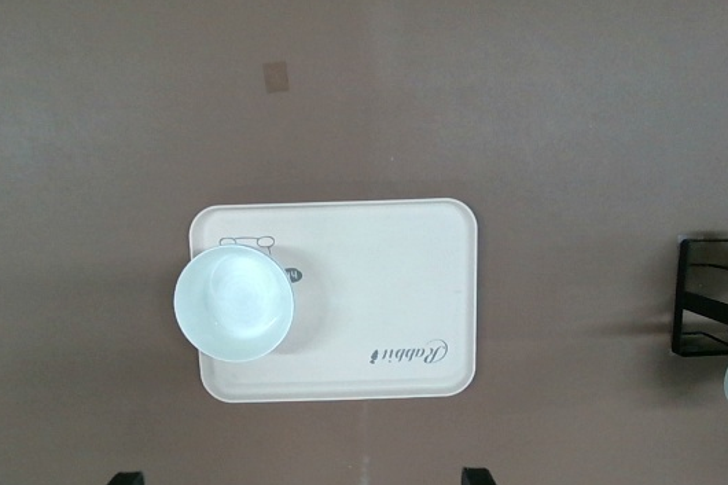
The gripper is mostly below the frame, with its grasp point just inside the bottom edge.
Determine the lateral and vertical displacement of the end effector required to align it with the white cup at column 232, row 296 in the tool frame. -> left by 10.5 centimeters / up by 0.7 centimeters
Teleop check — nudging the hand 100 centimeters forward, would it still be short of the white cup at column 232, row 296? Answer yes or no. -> no
